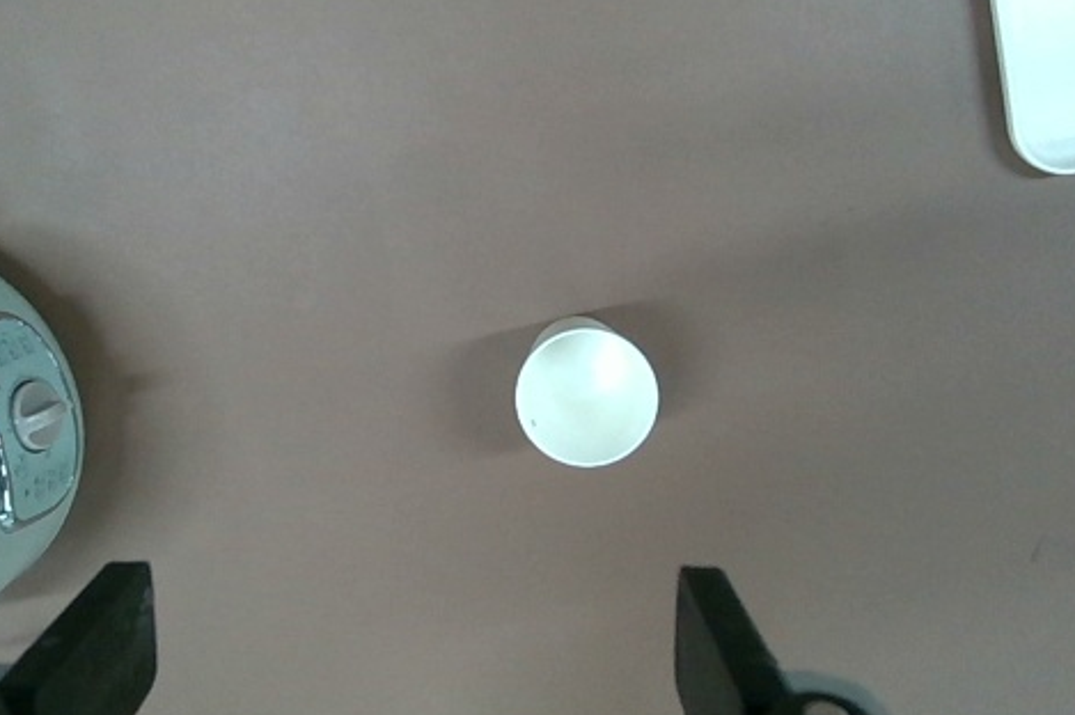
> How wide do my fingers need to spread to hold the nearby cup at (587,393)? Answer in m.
About 0.077m, judging by the image.
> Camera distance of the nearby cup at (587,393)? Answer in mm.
Roughly 488mm.
